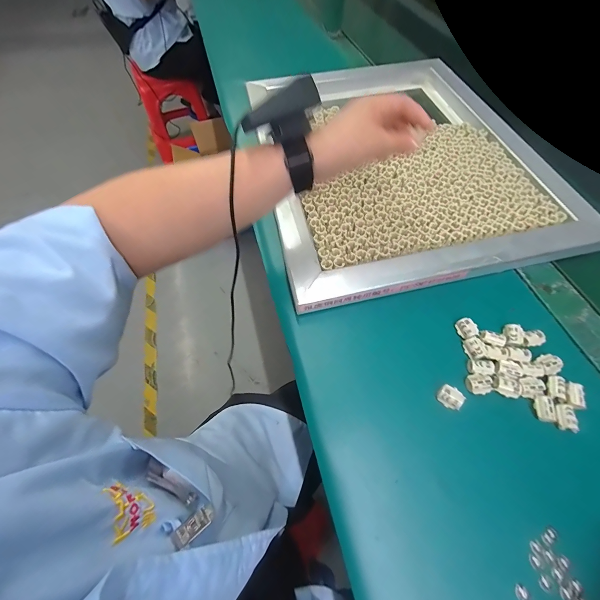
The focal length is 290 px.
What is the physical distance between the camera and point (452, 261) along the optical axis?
335mm

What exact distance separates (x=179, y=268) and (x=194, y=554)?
1.370m

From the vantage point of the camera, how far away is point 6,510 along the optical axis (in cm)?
13.3

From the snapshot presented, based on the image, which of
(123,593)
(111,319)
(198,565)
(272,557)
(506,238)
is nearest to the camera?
(123,593)

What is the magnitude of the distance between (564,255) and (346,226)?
0.278 m

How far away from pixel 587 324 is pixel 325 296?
29.9 centimetres

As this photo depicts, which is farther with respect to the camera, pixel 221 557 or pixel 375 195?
pixel 375 195

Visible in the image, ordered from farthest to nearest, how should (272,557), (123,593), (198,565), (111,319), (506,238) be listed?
(506,238), (272,557), (111,319), (198,565), (123,593)

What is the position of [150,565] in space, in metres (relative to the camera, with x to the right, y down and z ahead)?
(-0.085, 0.150, 0.170)

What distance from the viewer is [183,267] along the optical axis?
141.5 cm

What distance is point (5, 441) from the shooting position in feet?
0.490

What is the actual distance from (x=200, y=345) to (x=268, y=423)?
0.790 metres

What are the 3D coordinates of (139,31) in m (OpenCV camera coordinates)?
(-0.635, -1.068, 1.144)

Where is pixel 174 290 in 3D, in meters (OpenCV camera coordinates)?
(-0.588, -0.049, 1.379)

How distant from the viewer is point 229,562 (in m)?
0.209

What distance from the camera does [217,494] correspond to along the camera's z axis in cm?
25.2

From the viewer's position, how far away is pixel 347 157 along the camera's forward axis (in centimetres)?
28.9

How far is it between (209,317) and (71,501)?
1152mm

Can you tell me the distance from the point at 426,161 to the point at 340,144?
230mm

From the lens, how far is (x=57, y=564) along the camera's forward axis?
5.73 inches

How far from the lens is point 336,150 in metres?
0.278

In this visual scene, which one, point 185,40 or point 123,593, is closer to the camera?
point 123,593

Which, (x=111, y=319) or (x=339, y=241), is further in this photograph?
(x=339, y=241)
